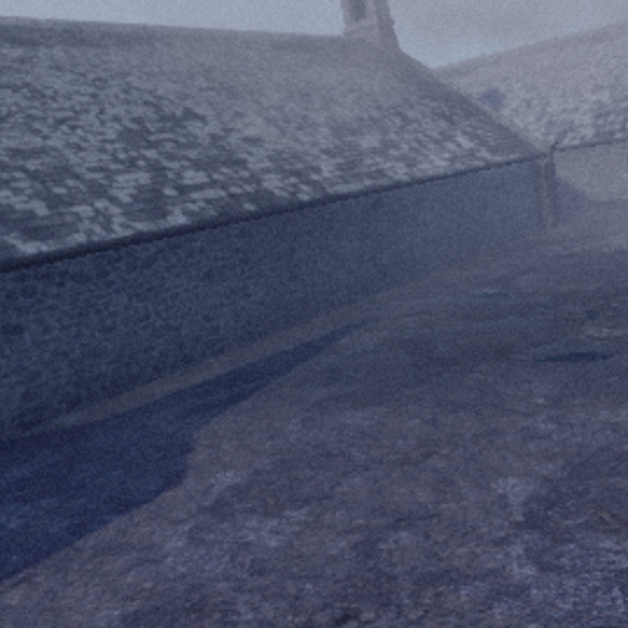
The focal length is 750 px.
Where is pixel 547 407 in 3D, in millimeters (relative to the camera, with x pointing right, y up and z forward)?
(2968, -1137, 10354)

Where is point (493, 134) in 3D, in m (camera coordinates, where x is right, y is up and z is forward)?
(6.87, 7.15, 29.45)

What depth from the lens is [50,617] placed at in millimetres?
6736

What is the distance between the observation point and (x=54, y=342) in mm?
12895

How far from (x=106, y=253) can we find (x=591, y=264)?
13.0m

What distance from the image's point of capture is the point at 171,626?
6.40 m

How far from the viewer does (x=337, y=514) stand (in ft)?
26.4

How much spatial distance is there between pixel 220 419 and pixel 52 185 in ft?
19.9

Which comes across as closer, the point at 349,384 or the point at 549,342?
the point at 349,384

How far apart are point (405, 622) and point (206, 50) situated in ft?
69.0

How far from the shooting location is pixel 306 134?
2145 centimetres

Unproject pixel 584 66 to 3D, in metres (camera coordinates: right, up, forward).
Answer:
(14.51, 13.65, 41.14)

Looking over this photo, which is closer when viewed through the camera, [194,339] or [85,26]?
[194,339]

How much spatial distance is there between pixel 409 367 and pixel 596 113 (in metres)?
30.5

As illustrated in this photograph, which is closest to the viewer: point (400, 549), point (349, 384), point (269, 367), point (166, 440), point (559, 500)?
point (400, 549)

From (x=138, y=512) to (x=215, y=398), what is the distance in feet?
14.2

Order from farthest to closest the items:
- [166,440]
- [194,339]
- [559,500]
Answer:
[194,339]
[166,440]
[559,500]

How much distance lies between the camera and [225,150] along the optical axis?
18.4m

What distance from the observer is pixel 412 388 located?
1194 cm

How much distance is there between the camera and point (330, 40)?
29.9 metres

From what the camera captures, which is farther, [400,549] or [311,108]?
[311,108]

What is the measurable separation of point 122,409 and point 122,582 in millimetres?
6061

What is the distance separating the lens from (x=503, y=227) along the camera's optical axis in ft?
90.3
